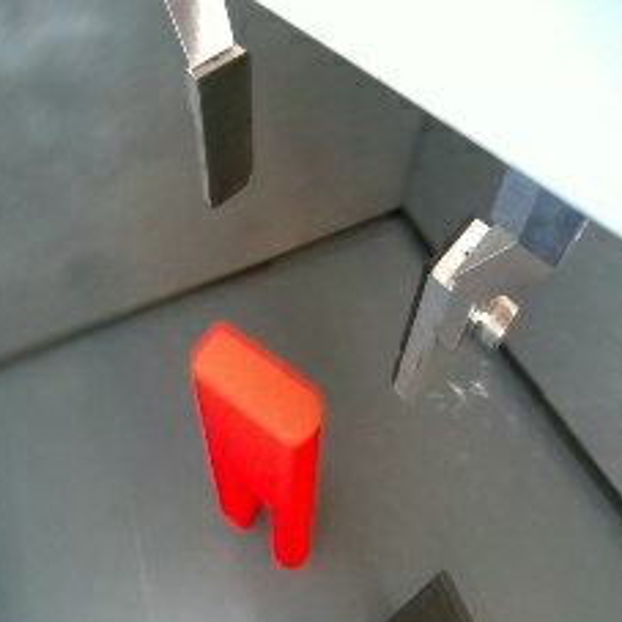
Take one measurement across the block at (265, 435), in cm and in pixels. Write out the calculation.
Real size ≈ 10.3 cm
Edges: (246, 338), (292, 566)
Apparent size = sqrt((292 - 246)^2 + (566 - 338)^2) = 233 px
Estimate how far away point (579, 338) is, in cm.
25.6
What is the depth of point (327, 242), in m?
0.347
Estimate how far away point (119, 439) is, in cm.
26.1
